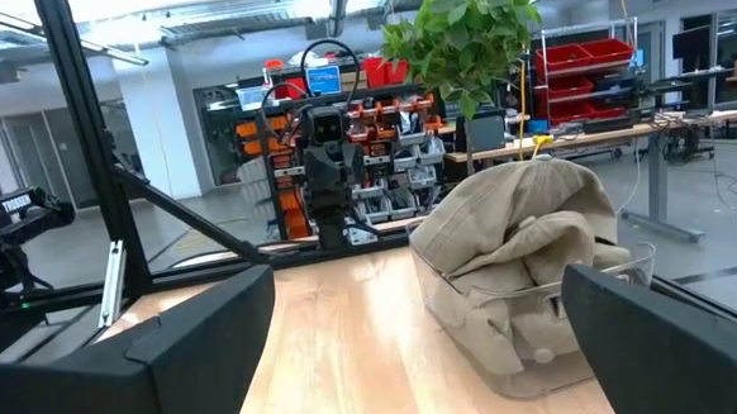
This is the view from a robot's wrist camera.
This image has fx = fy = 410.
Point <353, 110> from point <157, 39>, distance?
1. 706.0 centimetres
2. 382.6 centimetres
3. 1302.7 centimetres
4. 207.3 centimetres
2.
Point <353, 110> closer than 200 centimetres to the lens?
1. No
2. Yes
1.
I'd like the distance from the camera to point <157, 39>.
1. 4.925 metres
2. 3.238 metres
1.
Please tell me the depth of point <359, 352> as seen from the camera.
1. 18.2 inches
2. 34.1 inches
1.
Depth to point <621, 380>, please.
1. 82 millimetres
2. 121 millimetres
1.
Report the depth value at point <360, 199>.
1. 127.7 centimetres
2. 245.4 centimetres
2.
